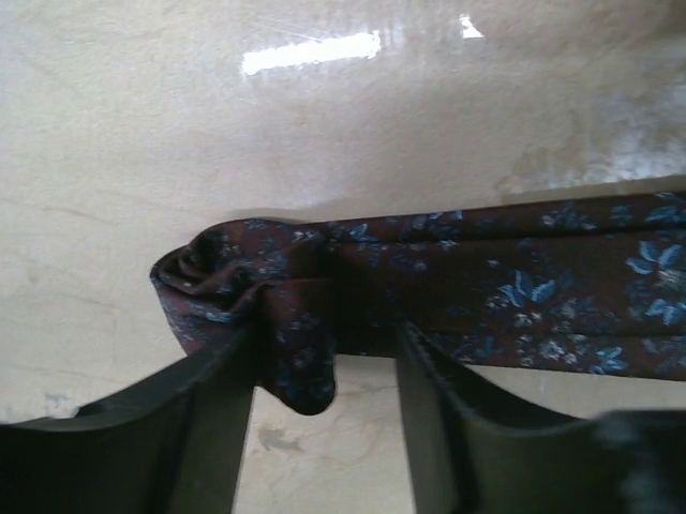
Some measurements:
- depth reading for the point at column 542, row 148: 12 cm
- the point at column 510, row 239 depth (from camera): 13 cm
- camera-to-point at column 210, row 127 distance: 15 cm
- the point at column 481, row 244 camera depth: 13 cm
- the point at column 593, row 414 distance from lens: 15 cm
